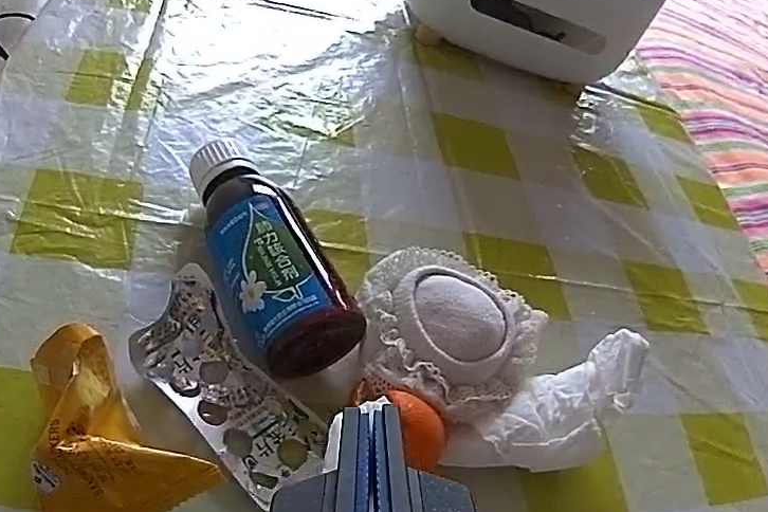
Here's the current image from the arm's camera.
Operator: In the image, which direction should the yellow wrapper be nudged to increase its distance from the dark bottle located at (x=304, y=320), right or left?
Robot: left
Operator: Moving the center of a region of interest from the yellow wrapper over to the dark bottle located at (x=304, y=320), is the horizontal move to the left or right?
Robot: right
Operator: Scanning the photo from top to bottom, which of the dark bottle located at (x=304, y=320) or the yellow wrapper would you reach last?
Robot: the yellow wrapper
